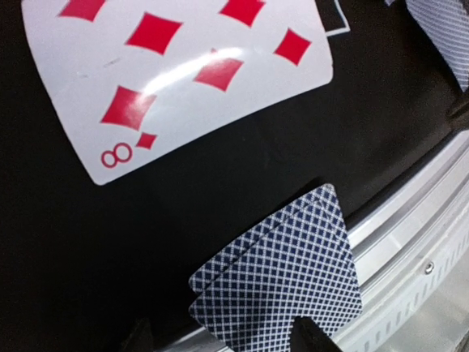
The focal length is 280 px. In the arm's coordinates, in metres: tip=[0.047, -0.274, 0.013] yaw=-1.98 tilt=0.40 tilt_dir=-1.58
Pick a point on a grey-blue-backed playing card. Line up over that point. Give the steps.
Grey-blue-backed playing card: pixel (291, 275)
Going straight down, the gripper lands at: (219, 326)
Error right in the image ≈ 0.030 m
Error up in the image ≈ 0.016 m
Image right, in the arm's axes = (cos(yaw), sin(yaw)) = (cos(-1.98), sin(-1.98)) = (-0.398, -0.917)
Image up, in the arm's axes = (-sin(yaw), cos(yaw)) = (0.917, -0.398)
Move = error right · image right + error up · image up = 0.030 · (-0.398, -0.917) + 0.016 · (0.917, -0.398) = (0.003, -0.034) m
New position = tip + move = (0.047, -0.274) + (0.003, -0.034) = (0.050, -0.308) m
Length of the move = √(0.003² + (-0.034)²) = 0.034 m
Lined up already (within 0.02 m)? 0.034 ≥ 0.02, so no
